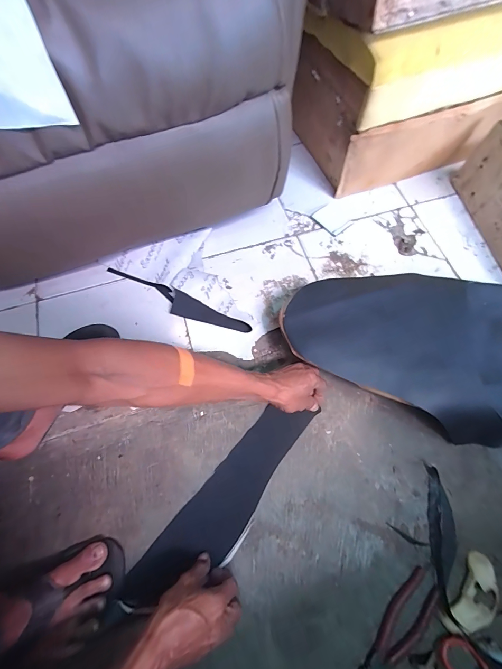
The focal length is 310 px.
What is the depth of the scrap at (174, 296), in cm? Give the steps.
Endpoints: (109, 268), (241, 332)
Physical size: about 31.0 cm
Size in pixels = sqrt((241 - 109)^2 + (332 - 268)^2) = 147 px
Distance = focal length * physical size / size in pixels = 310 * 31.0 / 147 = 65.4 cm
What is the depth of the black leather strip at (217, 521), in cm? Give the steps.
Endpoints: (305, 411), (137, 612)
Physical size: about 43.1 cm
Size in pixels = sqrt((305 - 137)^2 + (612 - 411)^2) = 262 px
Distance = focal length * physical size / size in pixels = 310 * 43.1 / 262 = 51.0 cm
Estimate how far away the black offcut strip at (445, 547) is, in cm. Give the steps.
Endpoints: (436, 469), (449, 617)
Physical size: about 23.3 cm
Size in pixels = sqrt((449 - 436)^2 + (617 - 469)^2) = 149 px
Distance = focal length * physical size / size in pixels = 310 * 23.3 / 149 = 48.5 cm
